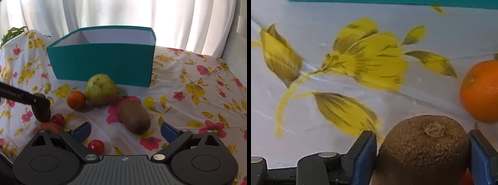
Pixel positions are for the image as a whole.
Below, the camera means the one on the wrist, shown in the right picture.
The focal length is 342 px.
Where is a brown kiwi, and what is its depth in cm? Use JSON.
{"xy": [420, 165], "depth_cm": 12.3}
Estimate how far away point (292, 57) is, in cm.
21.1
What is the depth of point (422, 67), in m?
0.236
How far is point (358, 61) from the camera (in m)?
0.224
